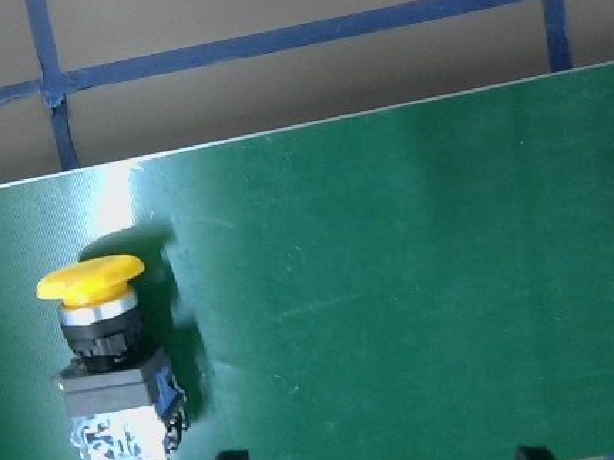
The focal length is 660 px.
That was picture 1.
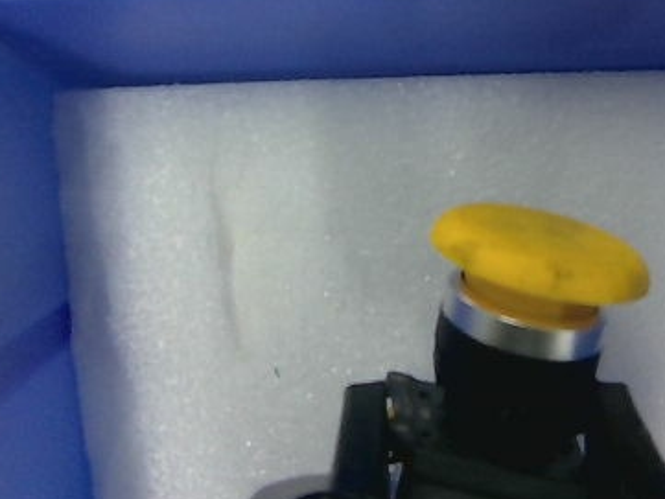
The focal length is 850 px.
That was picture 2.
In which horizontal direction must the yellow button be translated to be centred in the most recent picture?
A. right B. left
B.

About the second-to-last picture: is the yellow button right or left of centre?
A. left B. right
A.

